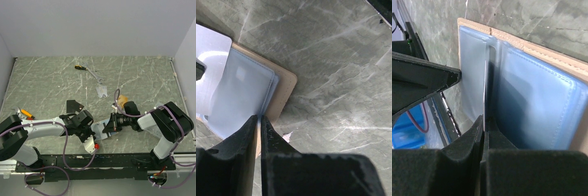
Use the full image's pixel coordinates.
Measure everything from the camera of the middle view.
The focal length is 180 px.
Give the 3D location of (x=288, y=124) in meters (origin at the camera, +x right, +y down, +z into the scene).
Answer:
(-0.006, 0.023, 0.154)

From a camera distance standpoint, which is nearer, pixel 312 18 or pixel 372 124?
pixel 312 18

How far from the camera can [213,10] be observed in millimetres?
126

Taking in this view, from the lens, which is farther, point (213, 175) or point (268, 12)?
point (268, 12)

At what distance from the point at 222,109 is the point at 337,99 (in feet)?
0.34

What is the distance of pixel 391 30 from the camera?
104 mm

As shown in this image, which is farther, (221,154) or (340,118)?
(340,118)

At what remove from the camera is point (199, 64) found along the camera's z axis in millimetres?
135

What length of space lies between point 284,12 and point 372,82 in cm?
7.1

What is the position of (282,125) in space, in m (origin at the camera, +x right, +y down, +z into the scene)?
(-0.010, 0.024, 0.156)

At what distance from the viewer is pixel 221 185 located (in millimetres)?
48

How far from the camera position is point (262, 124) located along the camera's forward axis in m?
0.12

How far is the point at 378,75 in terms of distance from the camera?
116 mm

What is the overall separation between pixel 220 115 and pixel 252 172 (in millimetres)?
77

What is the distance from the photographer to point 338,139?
14.6 cm

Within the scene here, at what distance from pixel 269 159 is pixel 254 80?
0.11 metres

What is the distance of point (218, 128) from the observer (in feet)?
0.57
